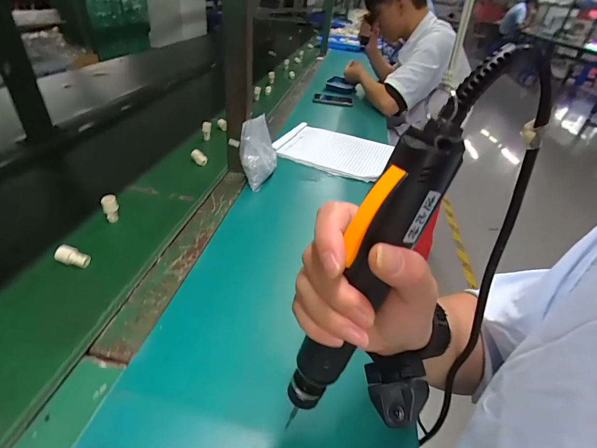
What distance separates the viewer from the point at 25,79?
663 mm

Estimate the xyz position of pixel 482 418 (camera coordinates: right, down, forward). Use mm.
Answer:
(138, 145, 247)

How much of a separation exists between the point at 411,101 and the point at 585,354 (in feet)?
3.511

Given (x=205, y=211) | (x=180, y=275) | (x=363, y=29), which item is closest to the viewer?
(x=180, y=275)

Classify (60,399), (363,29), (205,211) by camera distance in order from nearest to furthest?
(60,399), (205,211), (363,29)

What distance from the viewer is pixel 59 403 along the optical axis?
31.5cm

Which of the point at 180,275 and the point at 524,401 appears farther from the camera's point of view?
the point at 180,275

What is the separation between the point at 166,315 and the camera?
41.1 cm

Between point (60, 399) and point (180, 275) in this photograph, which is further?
point (180, 275)

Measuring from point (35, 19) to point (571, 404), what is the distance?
2.865 m

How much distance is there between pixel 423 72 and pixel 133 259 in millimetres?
1039

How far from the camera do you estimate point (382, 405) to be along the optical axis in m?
0.230

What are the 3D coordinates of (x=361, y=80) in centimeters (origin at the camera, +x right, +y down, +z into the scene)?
(25.6, -58.2, 134.5)

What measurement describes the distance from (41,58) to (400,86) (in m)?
2.331

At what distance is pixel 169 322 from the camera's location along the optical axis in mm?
410

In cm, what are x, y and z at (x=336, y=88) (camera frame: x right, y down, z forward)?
(14.8, -52.8, 128.9)

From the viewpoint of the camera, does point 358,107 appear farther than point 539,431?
Yes

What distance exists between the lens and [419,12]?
116.6 cm

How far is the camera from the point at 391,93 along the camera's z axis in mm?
1095

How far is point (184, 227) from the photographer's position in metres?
0.542

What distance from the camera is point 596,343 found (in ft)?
0.632

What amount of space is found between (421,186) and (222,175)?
0.585 meters

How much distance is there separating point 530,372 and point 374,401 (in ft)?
0.348
